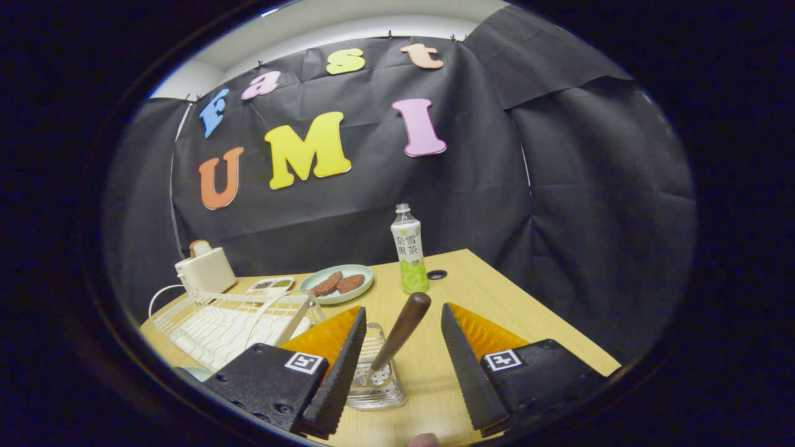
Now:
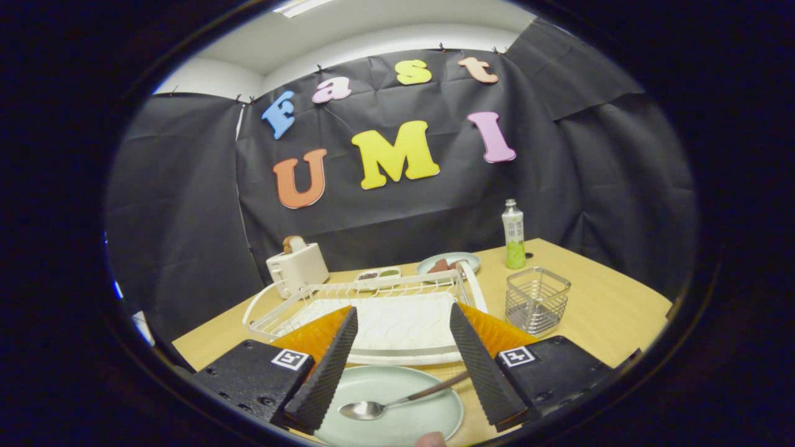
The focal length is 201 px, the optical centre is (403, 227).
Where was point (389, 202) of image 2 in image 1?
[297, 202]
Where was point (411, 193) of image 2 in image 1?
[320, 193]
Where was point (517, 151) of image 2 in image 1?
[448, 143]
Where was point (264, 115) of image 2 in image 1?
[201, 114]
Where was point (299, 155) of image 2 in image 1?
[220, 154]
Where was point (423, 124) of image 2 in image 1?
[339, 115]
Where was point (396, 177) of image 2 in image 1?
[304, 176]
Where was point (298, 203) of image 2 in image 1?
[216, 204]
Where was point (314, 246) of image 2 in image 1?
[218, 250]
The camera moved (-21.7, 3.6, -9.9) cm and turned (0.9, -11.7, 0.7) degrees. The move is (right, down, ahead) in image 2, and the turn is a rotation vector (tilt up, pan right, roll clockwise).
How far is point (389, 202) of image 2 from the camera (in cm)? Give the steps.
Match in image 1: (297, 202)
Lens distortion: too large to triangulate
Depth ≈ 86.2 cm
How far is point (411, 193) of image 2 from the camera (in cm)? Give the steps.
Match in image 1: (320, 193)
Lens distortion: too large to triangulate
Depth ≈ 85.3 cm
